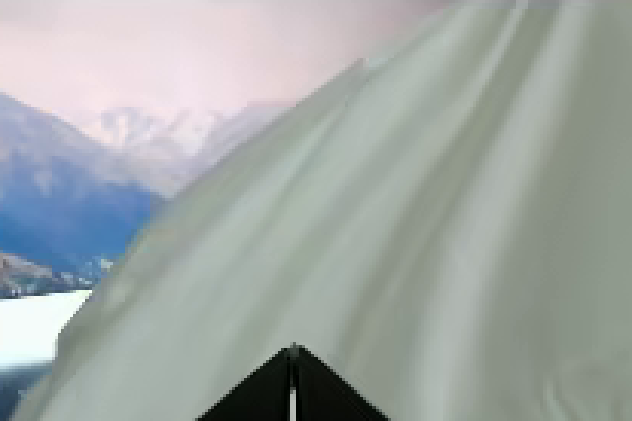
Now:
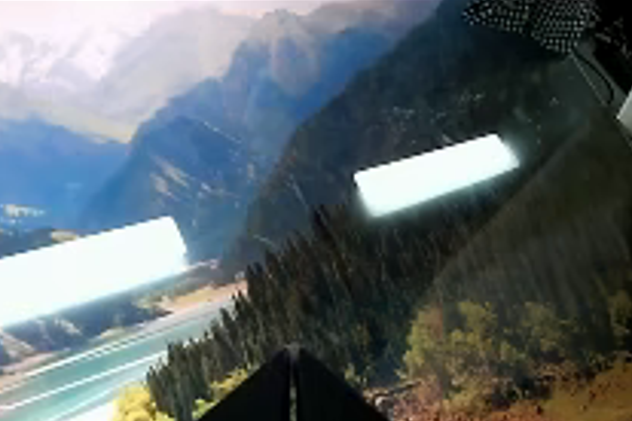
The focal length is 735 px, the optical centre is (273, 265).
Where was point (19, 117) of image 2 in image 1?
[120, 180]
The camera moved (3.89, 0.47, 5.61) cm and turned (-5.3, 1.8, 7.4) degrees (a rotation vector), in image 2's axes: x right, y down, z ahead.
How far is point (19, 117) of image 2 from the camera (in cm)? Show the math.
Match in image 1: (120, 180)
Lens distortion: small
Corrected for the turn = (120, 180) rotated by (5.3, -1.8, -7.4) degrees = (79, 132)
Shift in x = 79 - 19 = 60 px
Pixels from centre = 79 - 273 = -194 px
Depth = (focal length × move right - pixels from centre × move ahead) / shift = (735 × 3.89 - (-194) × 5.61) / 60 = (2859.15 - (-1088.34)) / 60 = 3947.49 / 60 = 65.8 cm
